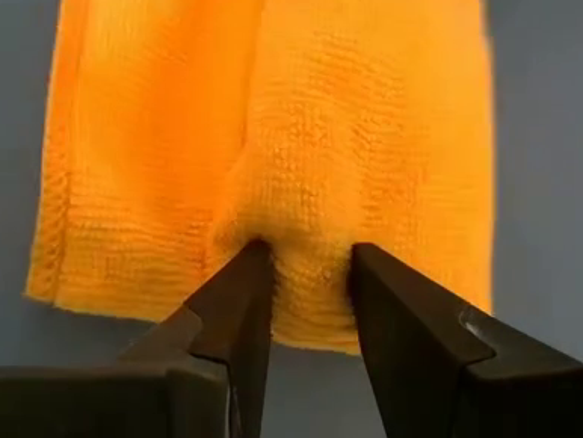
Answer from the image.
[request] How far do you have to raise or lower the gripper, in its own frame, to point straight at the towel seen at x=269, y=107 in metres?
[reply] 0.035 up
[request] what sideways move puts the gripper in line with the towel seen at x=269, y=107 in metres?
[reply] 0.009 left
